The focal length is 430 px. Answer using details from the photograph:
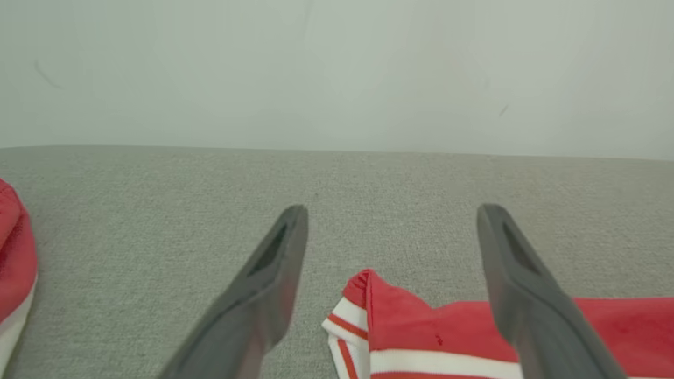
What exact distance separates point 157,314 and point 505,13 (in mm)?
474

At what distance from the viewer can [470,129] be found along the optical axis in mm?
556

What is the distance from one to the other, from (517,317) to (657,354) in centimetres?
16.9

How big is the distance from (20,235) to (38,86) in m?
0.34

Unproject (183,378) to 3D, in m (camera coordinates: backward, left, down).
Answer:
(-0.066, 0.022, 0.028)

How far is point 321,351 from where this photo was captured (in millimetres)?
198

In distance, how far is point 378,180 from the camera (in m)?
0.34

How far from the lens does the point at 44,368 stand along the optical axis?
19.4cm

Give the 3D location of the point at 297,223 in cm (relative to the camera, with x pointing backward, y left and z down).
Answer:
(-9.9, 0.9, 0.8)

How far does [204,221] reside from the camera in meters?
0.28

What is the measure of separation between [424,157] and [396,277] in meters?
0.18

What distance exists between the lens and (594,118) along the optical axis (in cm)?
55.3

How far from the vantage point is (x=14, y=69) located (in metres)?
0.51

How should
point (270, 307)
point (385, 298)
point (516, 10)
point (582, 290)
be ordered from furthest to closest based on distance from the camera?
1. point (516, 10)
2. point (582, 290)
3. point (385, 298)
4. point (270, 307)

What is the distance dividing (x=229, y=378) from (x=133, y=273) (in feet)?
0.65

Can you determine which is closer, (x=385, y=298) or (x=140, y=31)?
(x=385, y=298)

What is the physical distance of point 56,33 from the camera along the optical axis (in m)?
0.49

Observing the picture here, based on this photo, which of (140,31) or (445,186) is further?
(140,31)

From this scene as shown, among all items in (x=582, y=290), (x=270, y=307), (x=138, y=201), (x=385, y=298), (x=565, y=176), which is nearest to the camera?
(x=270, y=307)

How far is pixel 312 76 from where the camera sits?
20.30 inches

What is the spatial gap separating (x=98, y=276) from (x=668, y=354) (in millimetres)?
286

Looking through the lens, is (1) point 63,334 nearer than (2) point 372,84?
Yes

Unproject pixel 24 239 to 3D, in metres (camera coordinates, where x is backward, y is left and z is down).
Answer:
(-0.254, 0.173, 0.028)
